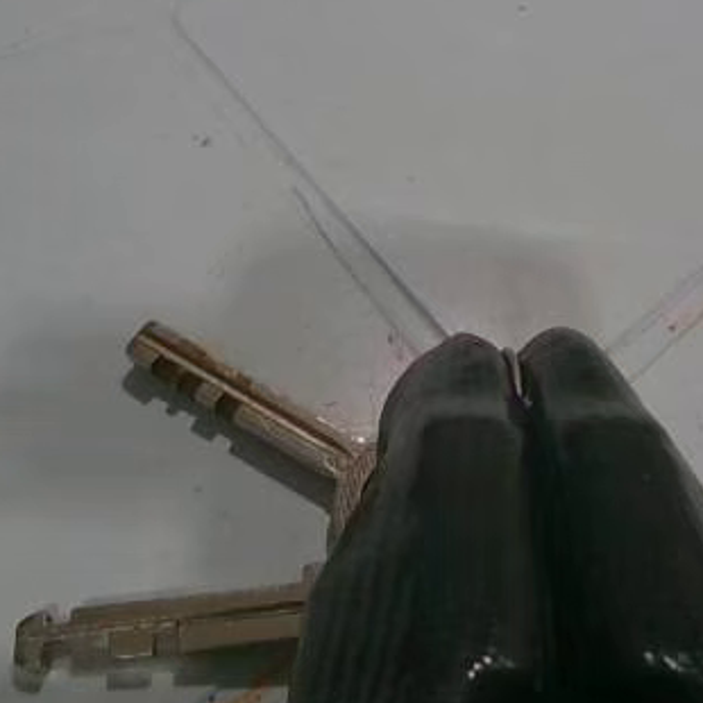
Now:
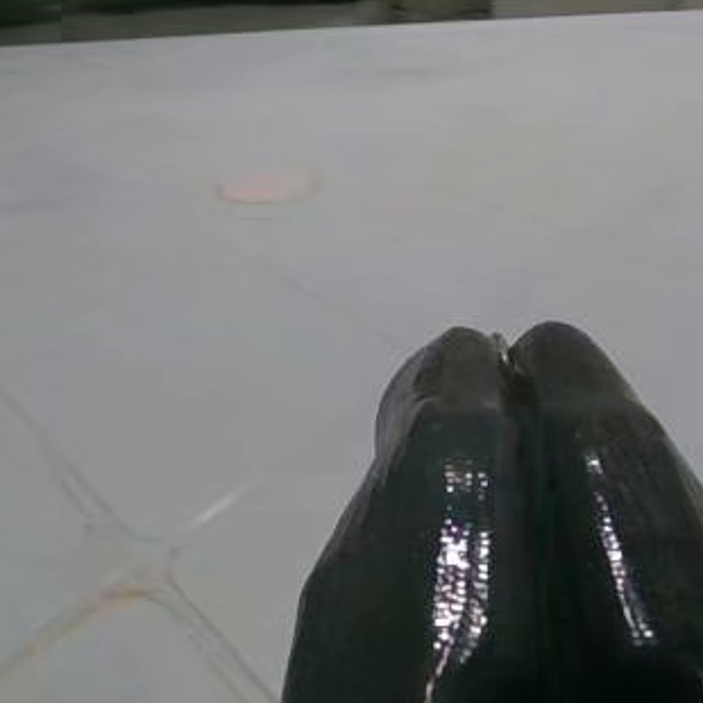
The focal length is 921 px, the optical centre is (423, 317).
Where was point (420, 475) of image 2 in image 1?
on the gripper
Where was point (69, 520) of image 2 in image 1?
hidden
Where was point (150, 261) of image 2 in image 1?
out of view
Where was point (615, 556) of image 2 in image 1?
moved
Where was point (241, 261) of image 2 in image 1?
out of view
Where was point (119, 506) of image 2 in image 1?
hidden
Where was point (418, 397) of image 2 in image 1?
on the gripper
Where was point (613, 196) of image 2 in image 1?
out of view
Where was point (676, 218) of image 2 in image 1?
out of view
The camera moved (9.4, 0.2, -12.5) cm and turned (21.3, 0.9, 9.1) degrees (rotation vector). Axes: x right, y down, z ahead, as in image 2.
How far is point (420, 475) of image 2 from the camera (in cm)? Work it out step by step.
Match in image 1: it moves with the camera, so can't triangulate
Depth by eye ≈ 6.7 cm
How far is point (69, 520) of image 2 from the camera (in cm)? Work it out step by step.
Match in image 1: hidden, so can't triangulate
Depth by eye ≈ 21.6 cm
